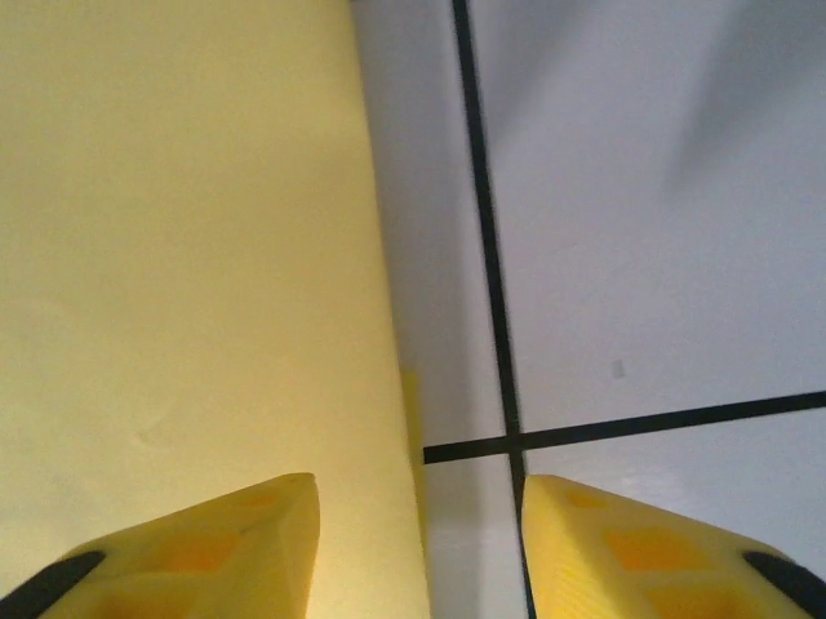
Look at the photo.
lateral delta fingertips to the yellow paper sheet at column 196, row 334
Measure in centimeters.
Looks like 4.8 cm to the left.

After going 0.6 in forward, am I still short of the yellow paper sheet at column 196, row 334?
yes

